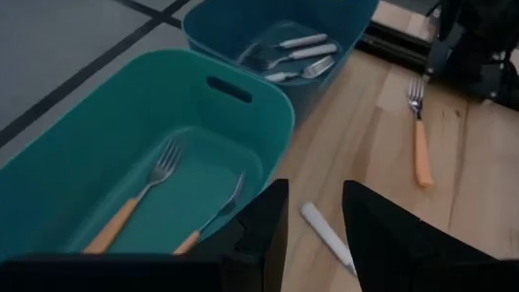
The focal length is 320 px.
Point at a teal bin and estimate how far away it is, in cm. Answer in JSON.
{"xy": [179, 97], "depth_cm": 38.4}
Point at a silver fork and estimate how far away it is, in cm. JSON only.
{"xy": [317, 67], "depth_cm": 51.3}
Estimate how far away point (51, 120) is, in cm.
137.8
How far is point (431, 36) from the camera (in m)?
0.62
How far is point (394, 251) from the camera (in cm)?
6.6
